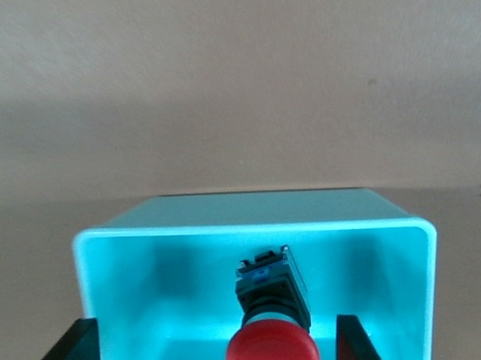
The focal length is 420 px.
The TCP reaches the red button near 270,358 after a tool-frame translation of 20 mm right, 12 mm down and 2 mm back.
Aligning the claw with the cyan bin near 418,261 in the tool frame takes 80 mm right and 25 mm up.
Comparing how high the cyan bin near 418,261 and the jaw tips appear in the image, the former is higher.
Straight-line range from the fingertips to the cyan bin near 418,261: 84 mm.
